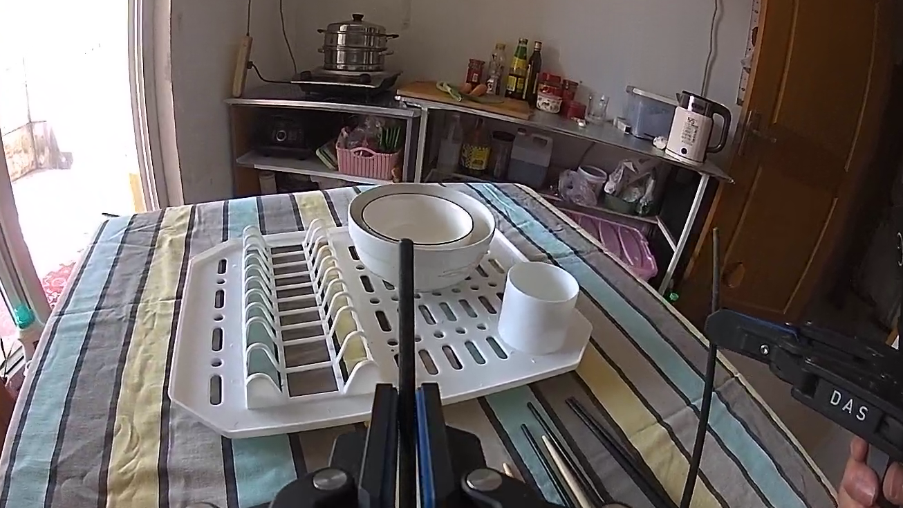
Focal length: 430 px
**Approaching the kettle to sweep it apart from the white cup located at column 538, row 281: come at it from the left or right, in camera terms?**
Left

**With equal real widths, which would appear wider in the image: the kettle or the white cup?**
The white cup

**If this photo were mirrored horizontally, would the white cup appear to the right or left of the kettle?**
Right

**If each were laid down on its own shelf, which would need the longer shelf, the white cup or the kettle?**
The kettle

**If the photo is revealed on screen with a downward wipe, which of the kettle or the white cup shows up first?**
The kettle

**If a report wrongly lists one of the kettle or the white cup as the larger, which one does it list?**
The white cup

